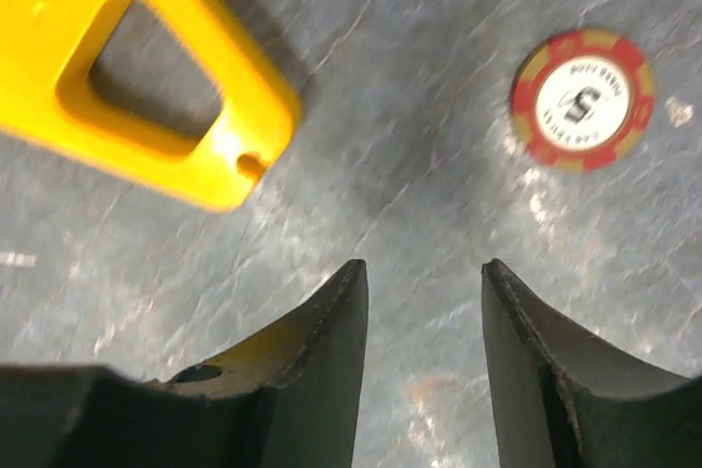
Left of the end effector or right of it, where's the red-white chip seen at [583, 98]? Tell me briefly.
That's right.
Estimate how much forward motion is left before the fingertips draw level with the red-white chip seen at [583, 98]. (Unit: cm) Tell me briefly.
The red-white chip seen at [583, 98]: 4 cm.
